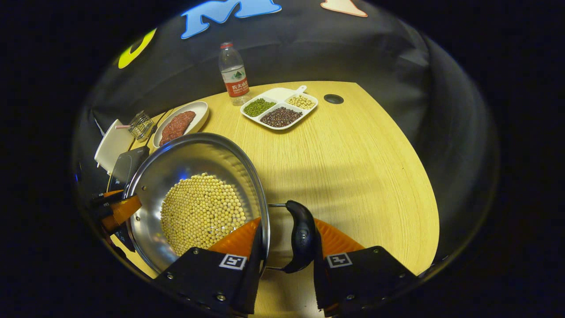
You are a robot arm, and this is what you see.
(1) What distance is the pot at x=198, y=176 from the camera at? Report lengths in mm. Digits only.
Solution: 223
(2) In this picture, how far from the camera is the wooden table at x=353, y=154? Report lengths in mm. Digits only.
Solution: 226
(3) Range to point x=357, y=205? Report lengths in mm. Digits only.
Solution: 175
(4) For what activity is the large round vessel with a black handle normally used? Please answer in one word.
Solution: Cooking
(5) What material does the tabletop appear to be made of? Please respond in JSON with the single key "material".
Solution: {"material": "wood"}
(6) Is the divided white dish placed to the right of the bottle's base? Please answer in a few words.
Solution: Yes, it is.
